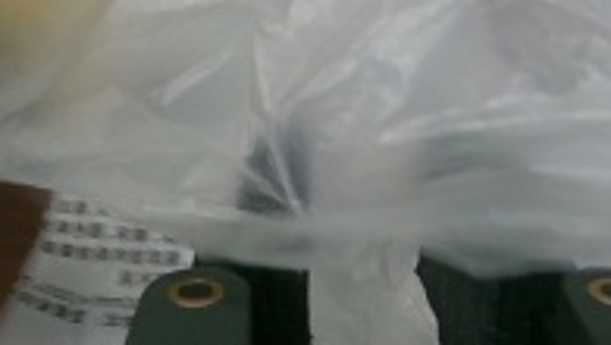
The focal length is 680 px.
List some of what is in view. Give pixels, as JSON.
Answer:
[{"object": "clear plastic bag", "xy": [524, 127]}]

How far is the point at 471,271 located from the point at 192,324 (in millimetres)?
38

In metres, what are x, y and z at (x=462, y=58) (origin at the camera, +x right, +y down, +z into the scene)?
(0.041, -0.030, 0.175)

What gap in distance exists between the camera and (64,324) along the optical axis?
0.167m

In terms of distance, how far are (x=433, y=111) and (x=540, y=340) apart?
0.285ft

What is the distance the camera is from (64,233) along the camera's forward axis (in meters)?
0.172

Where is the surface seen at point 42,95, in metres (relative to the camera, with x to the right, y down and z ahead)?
(-0.069, -0.020, 0.177)

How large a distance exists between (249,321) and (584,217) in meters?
0.084

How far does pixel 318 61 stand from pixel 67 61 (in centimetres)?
6.8

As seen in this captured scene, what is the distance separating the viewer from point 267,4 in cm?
19.0

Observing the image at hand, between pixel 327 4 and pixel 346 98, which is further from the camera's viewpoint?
pixel 327 4

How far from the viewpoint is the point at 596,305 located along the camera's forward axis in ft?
0.244

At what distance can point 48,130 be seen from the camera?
0.174 metres

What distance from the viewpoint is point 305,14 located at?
187 mm

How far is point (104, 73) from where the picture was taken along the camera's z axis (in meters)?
0.180

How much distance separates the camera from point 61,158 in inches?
6.72
